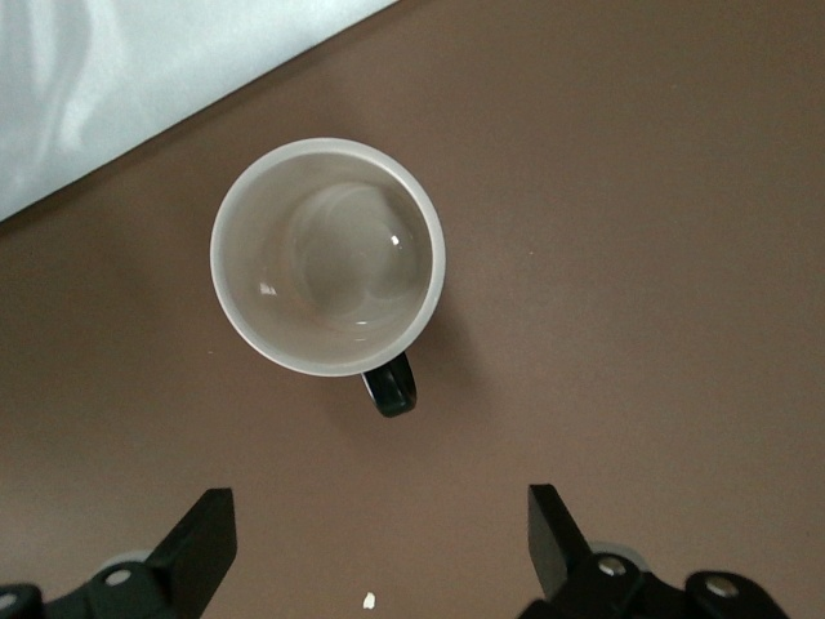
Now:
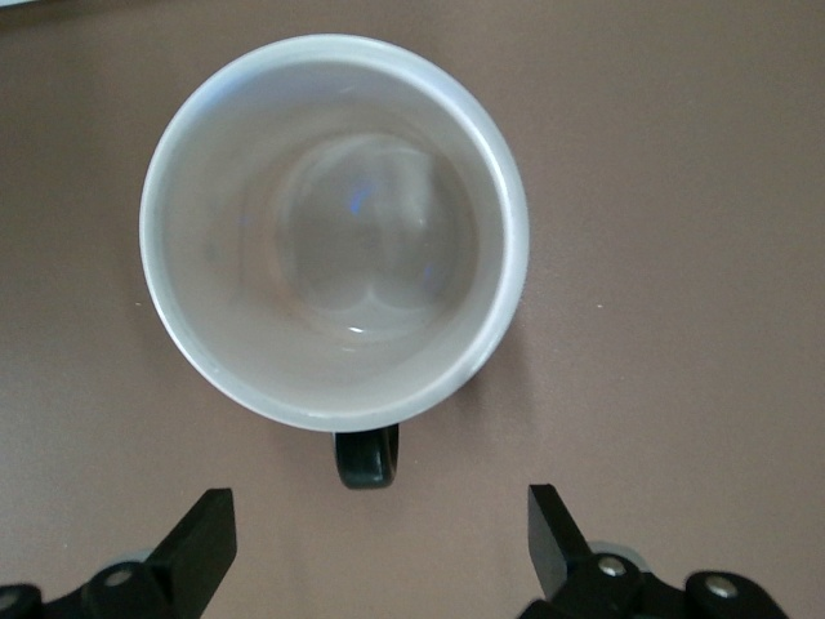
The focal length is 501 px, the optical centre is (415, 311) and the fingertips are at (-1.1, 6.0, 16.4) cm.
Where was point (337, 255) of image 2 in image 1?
[336, 275]
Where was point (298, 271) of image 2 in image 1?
[312, 293]
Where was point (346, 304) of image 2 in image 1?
[352, 307]
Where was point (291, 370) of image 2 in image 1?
[327, 350]
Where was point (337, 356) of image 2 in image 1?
[355, 345]
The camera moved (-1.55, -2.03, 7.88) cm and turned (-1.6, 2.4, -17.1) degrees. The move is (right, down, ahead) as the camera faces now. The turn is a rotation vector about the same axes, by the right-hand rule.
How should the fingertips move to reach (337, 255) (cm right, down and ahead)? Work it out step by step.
In image 1: (336, 275)
Lens distortion: small, but the parallax is too slight for a reliable depth
Depth by eye ~ 20.7 cm
Right of the camera = (x - centre x) * depth / focal length = (337 - 415) * 20.7 / 501 = -3.2 cm
Down from the camera = (y - centre y) * depth / focal length = (255 - 311) * 20.7 / 501 = -2.3 cm
From the fingertips = (right, down, depth) - fingertips = (-3.2, -2.3, 20.7) - (-1.1, 6.0, 16.4) = (-2.1, -8.3, 4.3) cm
Between the fingers? no
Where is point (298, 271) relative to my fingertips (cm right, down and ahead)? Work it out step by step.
In image 1: (312, 293)
Lens distortion: small
Without the rotation = (312, 293) rotated by (1.6, -2.4, 17.1) degrees = (302, 246)
Disparity in y = 246 - 271 = -25 px
Pixels from centre = 246 - 311 = -65 px
Depth = (focal length * move down - pixels from centre * move ahead) / disparity = (501 * (-2.03) - (-65) * 7.88) / (-25) = (-1017.03 - (-512.2)) / (-25) = -504.83 / (-25) = 20.2 cm
Right of the camera = (x - centre x) * depth / focal length = (298 - 415) * 20.2 / 501 = -4.7 cm
Down from the camera = (y - centre y) * depth / focal length = (271 - 311) * 20.2 / 501 = -1.6 cm
From the fingertips = (right, down, depth) - fingertips = (-4.7, -1.6, 20.2) - (-1.1, 6.0, 16.4) = (-3.6, -7.6, 3.8) cm
Between the fingers? no
